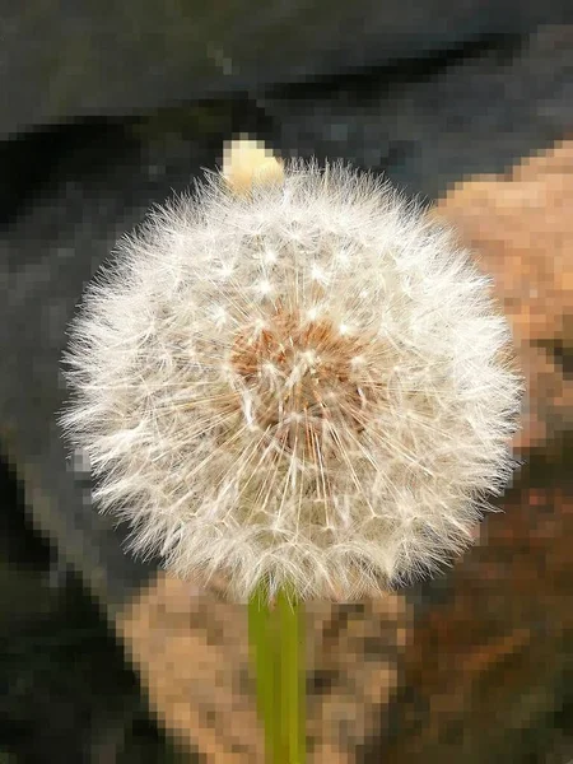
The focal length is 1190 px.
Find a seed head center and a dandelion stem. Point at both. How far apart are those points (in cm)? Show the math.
Seed head center: pixel (299, 373), depth ≈ 10.7 cm
Dandelion stem: pixel (279, 672), depth ≈ 12.7 cm
Difference across the image ≈ 3.2 cm
Depth difference = 12.7 − 10.7 = 2.0 cm
Distance = √(difference across the image² + depth difference²) = √(3.2² + 2.0²) = 3.8 cm
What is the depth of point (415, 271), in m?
0.12
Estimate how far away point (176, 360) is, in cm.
11.2
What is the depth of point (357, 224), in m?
0.12
